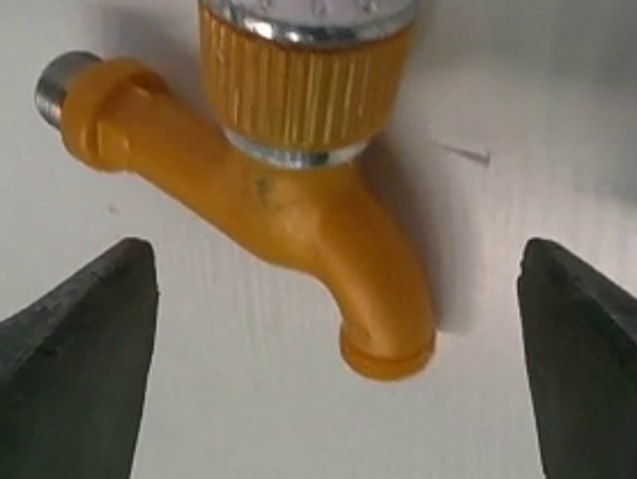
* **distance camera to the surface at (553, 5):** 6 in
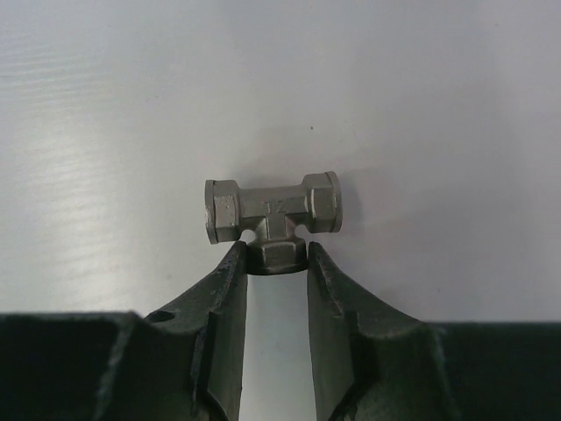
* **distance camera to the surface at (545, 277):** 7 in
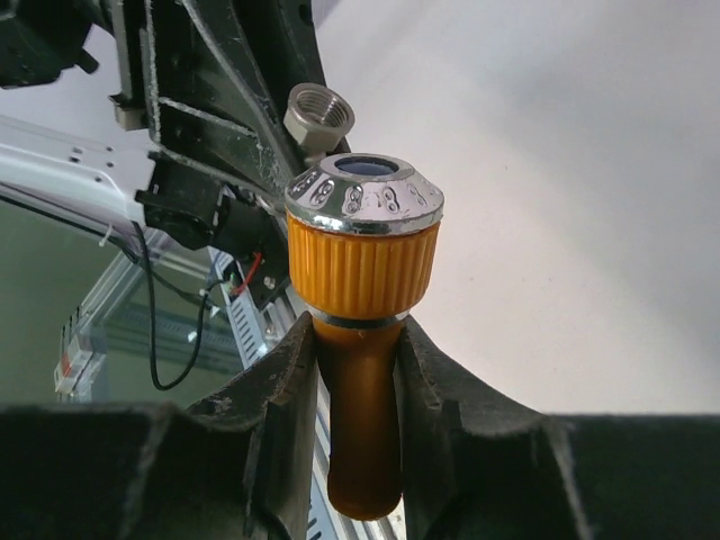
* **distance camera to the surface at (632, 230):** 11 in
